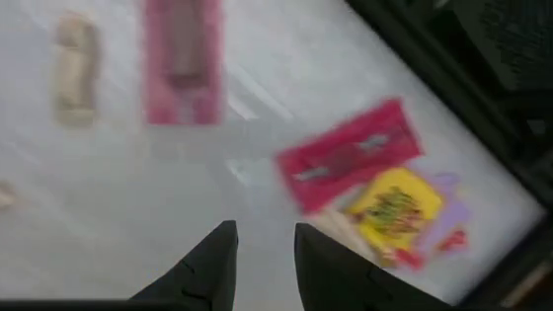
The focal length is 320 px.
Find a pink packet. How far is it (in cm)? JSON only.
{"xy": [183, 21], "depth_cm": 22.6}
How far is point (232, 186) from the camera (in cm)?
26.1
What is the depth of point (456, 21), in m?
0.25
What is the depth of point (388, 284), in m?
0.07
